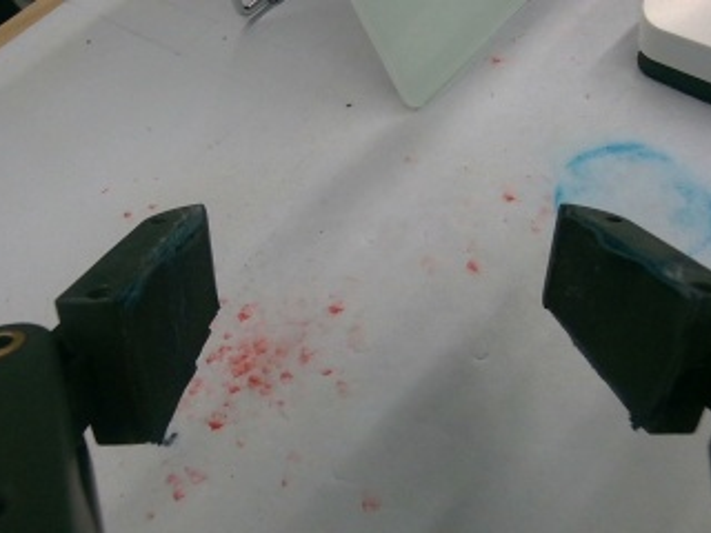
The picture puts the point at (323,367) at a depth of 15 cm.
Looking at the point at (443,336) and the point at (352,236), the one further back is the point at (352,236).
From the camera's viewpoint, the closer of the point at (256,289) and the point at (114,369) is the point at (114,369).
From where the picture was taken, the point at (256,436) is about 14 cm away.
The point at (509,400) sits 13 cm from the camera.
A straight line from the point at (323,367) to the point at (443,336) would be 4 cm long.
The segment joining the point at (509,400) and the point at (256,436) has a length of 7 cm.
